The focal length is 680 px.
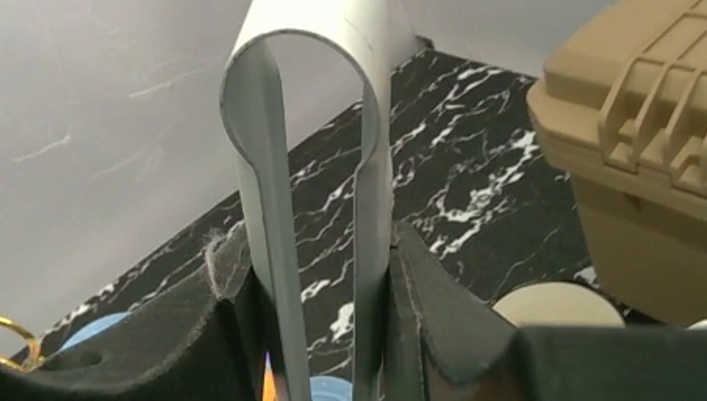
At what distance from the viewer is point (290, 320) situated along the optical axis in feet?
0.365

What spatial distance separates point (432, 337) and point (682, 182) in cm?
28.8

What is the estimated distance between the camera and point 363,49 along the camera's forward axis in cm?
7.6

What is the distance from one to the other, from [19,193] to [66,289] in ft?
0.405

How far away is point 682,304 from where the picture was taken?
430mm

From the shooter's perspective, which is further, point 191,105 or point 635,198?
point 191,105

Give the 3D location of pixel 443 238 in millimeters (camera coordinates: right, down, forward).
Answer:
(80, 33, 608)

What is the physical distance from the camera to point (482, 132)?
27.84 inches

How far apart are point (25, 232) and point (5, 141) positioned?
0.099 metres

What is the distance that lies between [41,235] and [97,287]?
92 millimetres

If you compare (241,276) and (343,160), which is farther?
(343,160)

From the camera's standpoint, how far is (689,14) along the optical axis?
35.9cm

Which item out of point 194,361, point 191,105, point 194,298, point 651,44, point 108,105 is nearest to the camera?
point 194,361

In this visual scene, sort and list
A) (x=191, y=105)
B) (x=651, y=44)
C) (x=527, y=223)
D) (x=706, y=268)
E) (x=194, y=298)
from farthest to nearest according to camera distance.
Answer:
(x=191, y=105) → (x=527, y=223) → (x=706, y=268) → (x=651, y=44) → (x=194, y=298)

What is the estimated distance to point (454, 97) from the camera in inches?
30.32

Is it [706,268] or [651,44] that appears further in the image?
[706,268]

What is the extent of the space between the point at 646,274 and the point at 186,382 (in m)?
0.421

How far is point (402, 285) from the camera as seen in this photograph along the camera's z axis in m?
0.103

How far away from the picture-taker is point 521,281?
545 millimetres

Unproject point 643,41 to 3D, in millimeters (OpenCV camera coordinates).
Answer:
(156, -85, 356)

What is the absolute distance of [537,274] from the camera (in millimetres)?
544

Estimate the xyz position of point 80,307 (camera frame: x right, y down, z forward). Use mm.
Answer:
(-283, 110, 715)

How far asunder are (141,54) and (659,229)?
536mm
